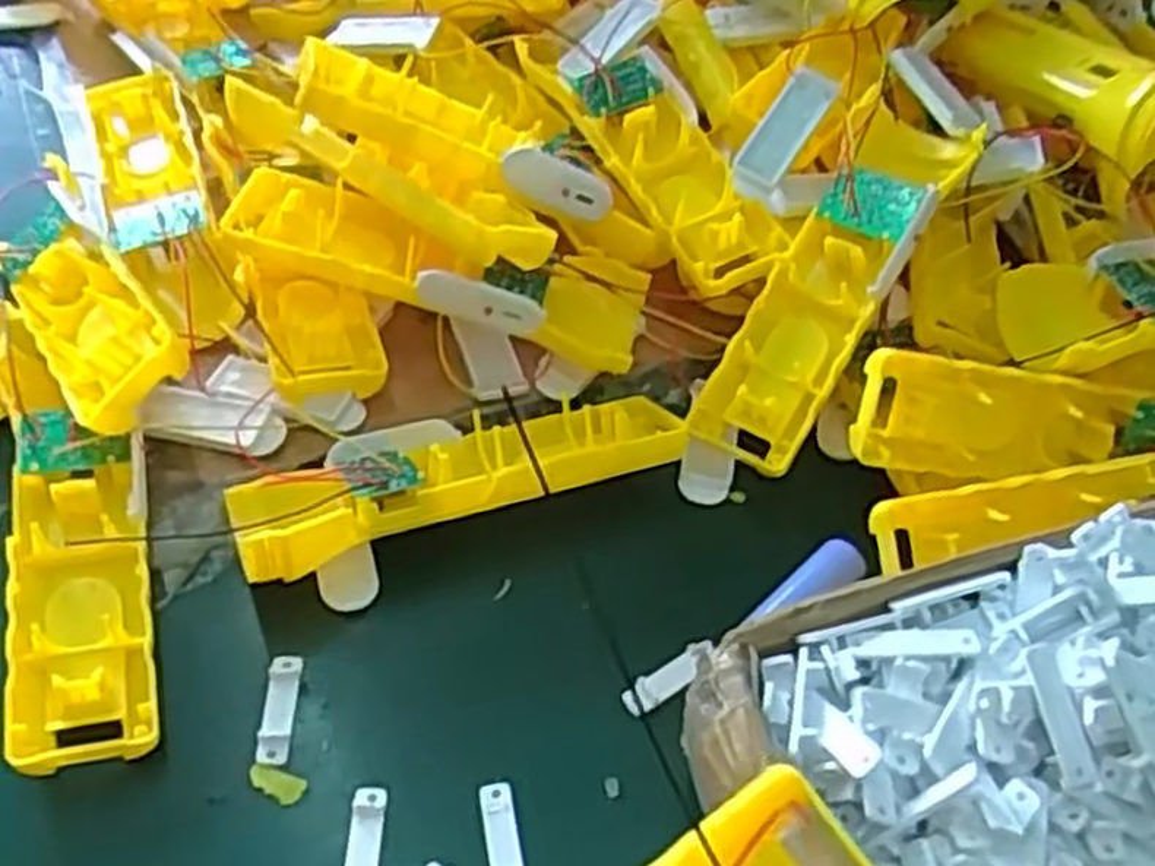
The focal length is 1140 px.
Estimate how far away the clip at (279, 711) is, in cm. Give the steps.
Opposite edges: (288, 655), (269, 765)
True span ≈ 3.6 cm
Span in pixels = √((288 − 269)² + (765 − 655)²) = 112 px
Distance from the camera = focal length × true span / span in pixels = 1140 × 3.6 / 112 = 36.6 cm
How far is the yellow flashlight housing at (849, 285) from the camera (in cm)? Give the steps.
Opposite edges: (924, 133), (742, 462)
True span ≈ 14.6 cm
Span in pixels = √((924 − 742)² + (462 − 133)²) = 376 px
Distance from the camera = focal length × true span / span in pixels = 1140 × 14.6 / 376 = 44.3 cm
